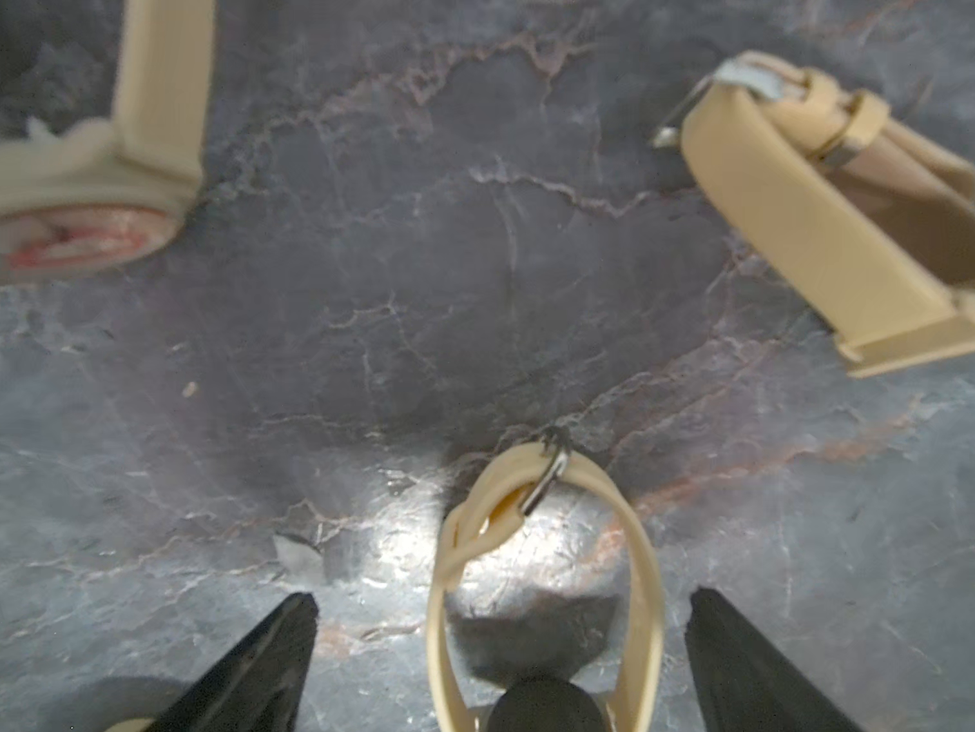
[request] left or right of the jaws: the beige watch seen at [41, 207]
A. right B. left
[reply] B
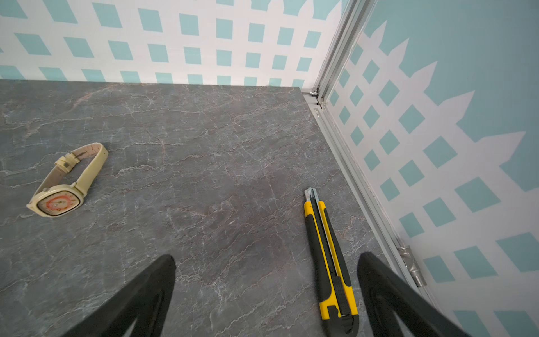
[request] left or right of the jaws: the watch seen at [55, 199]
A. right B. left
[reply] B
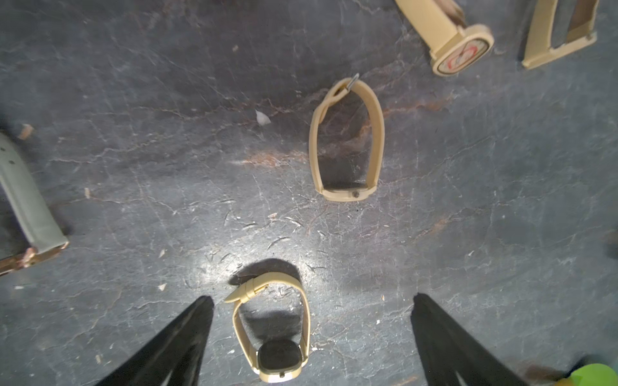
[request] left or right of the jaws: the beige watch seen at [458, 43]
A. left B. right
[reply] B
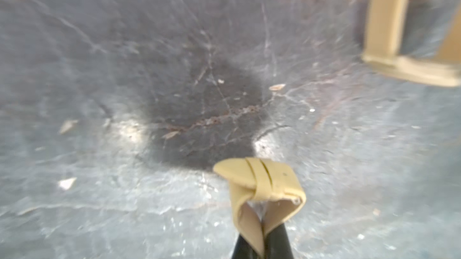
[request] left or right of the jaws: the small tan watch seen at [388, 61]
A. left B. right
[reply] B
